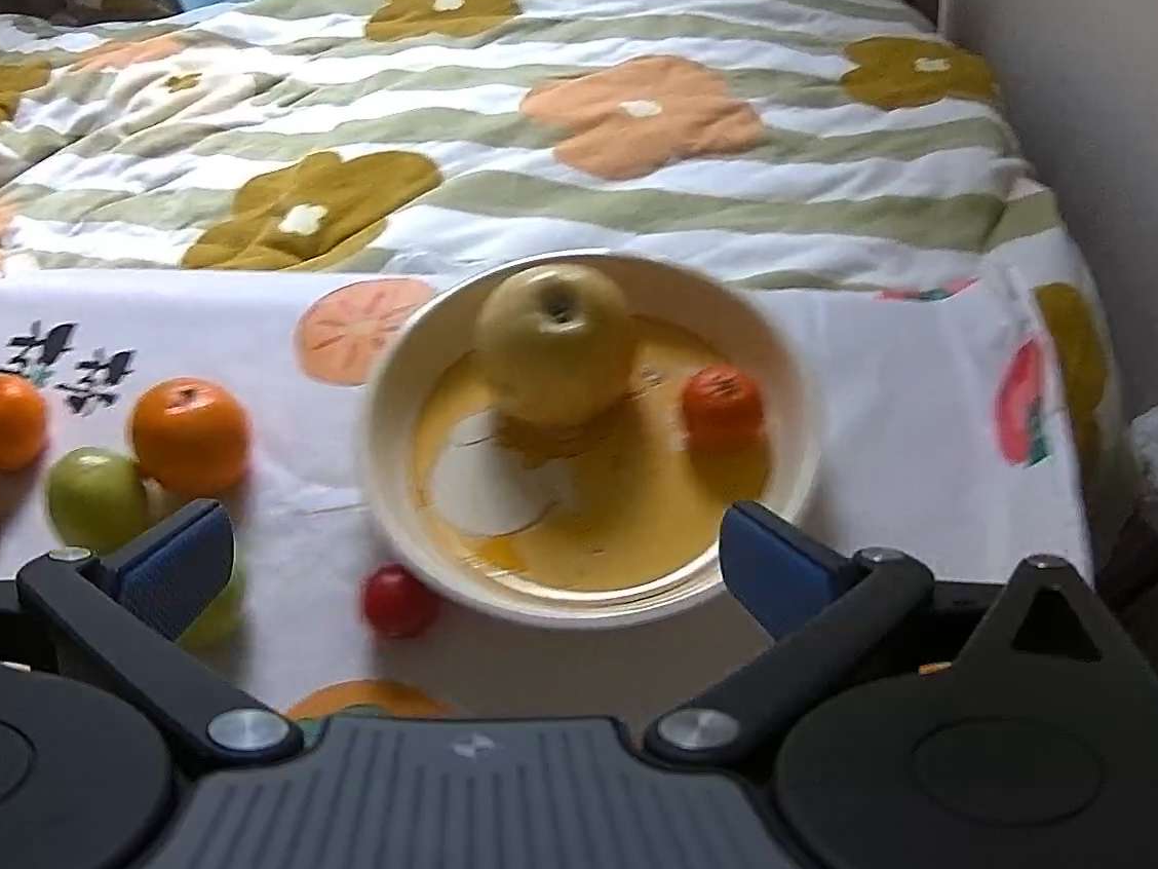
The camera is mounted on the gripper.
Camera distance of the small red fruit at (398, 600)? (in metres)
0.280
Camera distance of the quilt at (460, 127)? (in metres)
0.898
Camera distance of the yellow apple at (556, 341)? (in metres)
0.313
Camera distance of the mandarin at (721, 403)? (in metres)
0.308
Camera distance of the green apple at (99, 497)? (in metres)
0.311
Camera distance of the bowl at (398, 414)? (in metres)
0.350
